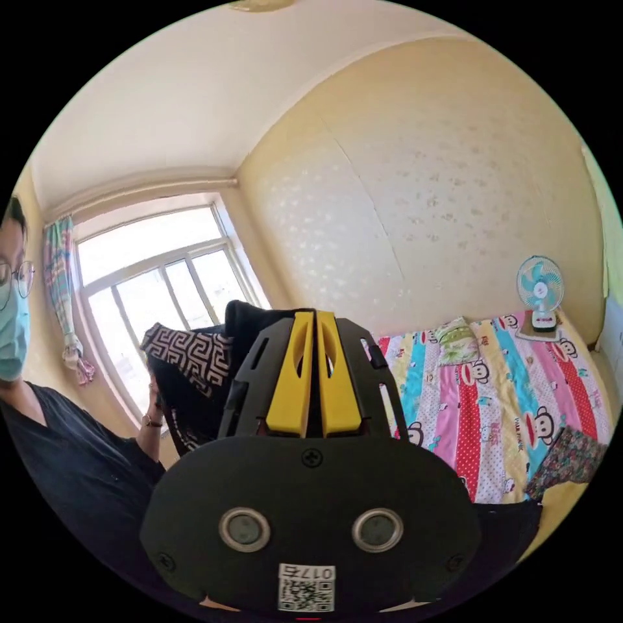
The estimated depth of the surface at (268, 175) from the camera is 1.65 m.
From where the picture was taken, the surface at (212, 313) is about 1.80 m away.
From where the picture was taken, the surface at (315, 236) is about 1.71 m away.
